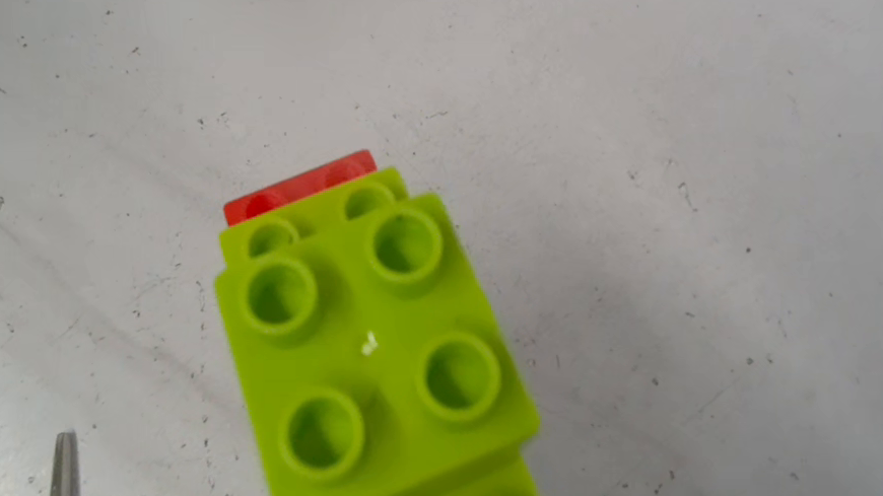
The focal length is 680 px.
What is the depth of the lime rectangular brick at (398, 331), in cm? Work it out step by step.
Physical size: about 3.3 cm
Opposite edges: (245, 398), (484, 295)
Size in pixels = sqrt((484 - 245)^2 + (398 - 295)^2) = 260 px
Depth = focal length * physical size / size in pixels = 680 * 3.3 / 260 = 8.6 cm
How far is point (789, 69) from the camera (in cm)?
24.8
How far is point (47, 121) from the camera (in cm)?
26.7
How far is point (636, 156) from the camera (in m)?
0.239
